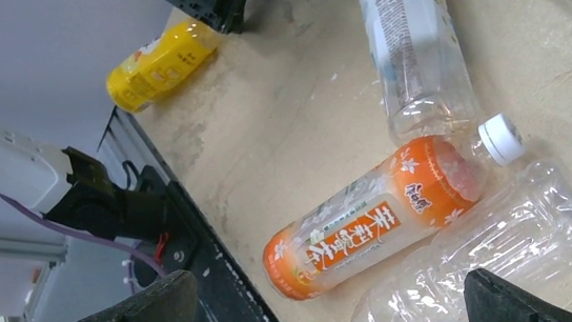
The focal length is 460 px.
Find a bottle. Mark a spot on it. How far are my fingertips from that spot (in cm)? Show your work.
Where the fingertips would meet: at (329, 276), depth ≈ 15.0 cm
Bottle: at (429, 182), depth ≈ 29.0 cm
Forward = object depth - fingertip depth = 29.0 - 15.0 = 14.0 cm
Right of the fingertips ≈ 6.2 cm
Down from the fingertips ≈ -4.5 cm
Total distance = √(forward² + right² + down²) = √(14.0² + 6.2² + (-4.5)²) = 16.0 cm
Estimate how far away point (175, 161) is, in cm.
63.7
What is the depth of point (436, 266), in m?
0.281
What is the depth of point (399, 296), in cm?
29.5
